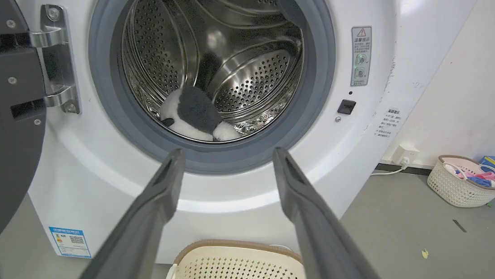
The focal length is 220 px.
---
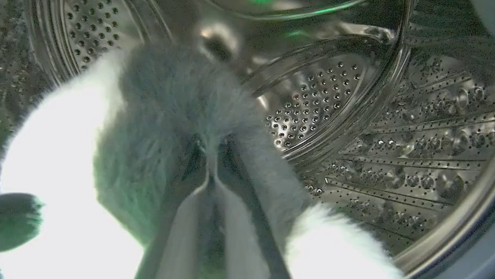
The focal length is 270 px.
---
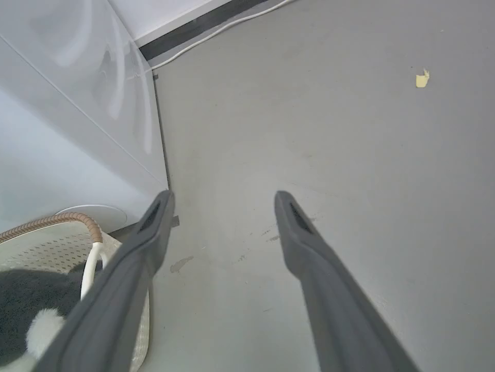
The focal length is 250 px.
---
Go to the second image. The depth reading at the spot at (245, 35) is 38.4 cm.
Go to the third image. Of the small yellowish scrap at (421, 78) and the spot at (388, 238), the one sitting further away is the small yellowish scrap at (421, 78).
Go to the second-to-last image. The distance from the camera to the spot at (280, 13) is 36.5 cm.
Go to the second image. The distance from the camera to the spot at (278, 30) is 38.2 cm.
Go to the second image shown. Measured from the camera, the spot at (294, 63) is 41.8 cm away.
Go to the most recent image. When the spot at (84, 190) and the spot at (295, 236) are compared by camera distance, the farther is the spot at (84, 190).
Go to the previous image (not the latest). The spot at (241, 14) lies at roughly 36.6 cm from the camera.
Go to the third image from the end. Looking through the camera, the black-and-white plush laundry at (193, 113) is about 47.3 cm away.
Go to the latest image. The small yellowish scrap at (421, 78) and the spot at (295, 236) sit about 52.2 cm from each other.
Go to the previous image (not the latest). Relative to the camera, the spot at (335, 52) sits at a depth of 40.9 cm.
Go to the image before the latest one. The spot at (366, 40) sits 39.7 cm from the camera.
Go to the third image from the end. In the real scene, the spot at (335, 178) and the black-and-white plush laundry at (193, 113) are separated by 30.9 cm, point to point.
